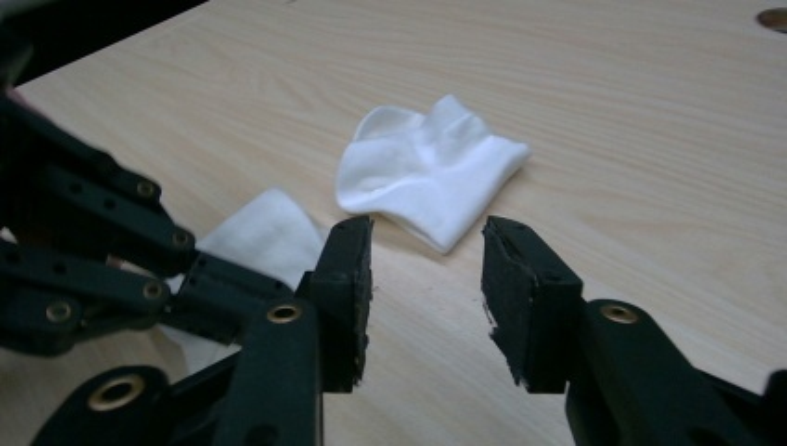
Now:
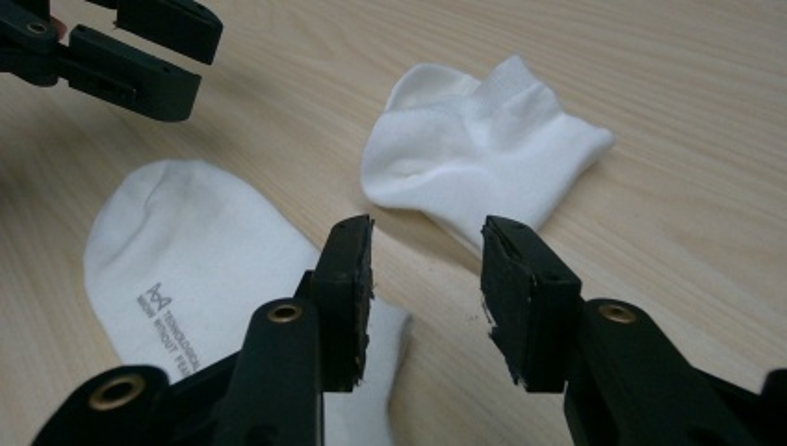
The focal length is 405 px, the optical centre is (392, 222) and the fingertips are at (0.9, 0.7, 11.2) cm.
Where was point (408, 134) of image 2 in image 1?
[371, 157]
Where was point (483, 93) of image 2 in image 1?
[428, 124]
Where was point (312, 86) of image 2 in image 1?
[296, 132]
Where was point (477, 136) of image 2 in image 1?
[426, 156]
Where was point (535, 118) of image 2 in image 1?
[469, 139]
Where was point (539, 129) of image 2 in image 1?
[473, 148]
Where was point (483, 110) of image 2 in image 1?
[429, 137]
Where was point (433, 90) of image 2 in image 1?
[390, 125]
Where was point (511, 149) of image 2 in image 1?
[452, 164]
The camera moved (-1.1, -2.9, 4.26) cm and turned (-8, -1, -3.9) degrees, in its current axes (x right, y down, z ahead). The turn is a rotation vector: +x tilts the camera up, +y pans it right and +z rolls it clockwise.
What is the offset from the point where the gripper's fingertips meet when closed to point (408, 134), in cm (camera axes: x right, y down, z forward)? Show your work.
In image 1: (371, 157)
Lens distortion: small
Without the rotation = (371, 157) rotated by (8, 1, 3.9) degrees = (384, 96)
Parallax in y = 96 - 134 = -38 px
Pixels from centre = 96 - 222 = -126 px
Depth = (focal length · move down - pixels from centre · move ahead) / parallax = (405 · (-2.9) - (-126) · 4.26) / (-38) = (-1174.5 - (-536.76)) / (-38) = -637.74 / (-38) = 16.8 cm
Right of the camera = (x - centre x) · depth / focal length = (408 - 392) · 16.8 / 405 = 0.7 cm
Down from the camera = (y - centre y) · depth / focal length = (134 - 222) · 16.8 / 405 = -3.7 cm
From the fingertips = (right, down, depth) - fingertips = (0.7, -3.7, 16.8) - (0.9, 0.7, 11.2) = (-0.2, -4.4, 5.6) cm
Between the fingers? no
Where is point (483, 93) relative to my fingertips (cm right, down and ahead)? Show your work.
In image 1: (428, 124)
Lens distortion: small
Without the rotation = (428, 124) rotated by (8, 1, 3.9) degrees = (446, 65)
Parallax in x = 446 - 483 = -37 px
Pixels from centre = 446 - 392 = 54 px
Depth = (focal length · move right - pixels from centre · move ahead) / parallax = (405 · (-1.1) - 54 · 4.26) / (-37) = (-445.5 - 230.04) / (-37) = -675.54 / (-37) = 18.3 cm
Right of the camera = (x - centre x) · depth / focal length = (483 - 392) · 18.3 / 405 = 4.1 cm
Down from the camera = (y - centre y) · depth / focal length = (93 - 222) · 18.3 / 405 = -5.8 cm
From the fingertips = (right, down, depth) - fingertips = (4.1, -5.8, 18.3) - (0.9, 0.7, 11.2) = (3.2, -6.5, 7.1) cm
Between the fingers? no
